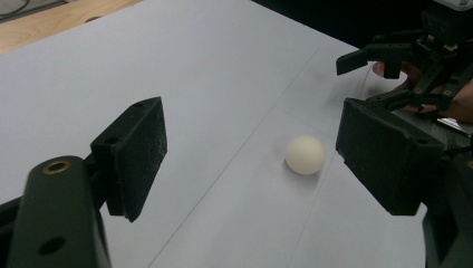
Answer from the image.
A grasp on the ball requires a jaw opening of about 39 mm.
The ball sits 232 mm from the camera.
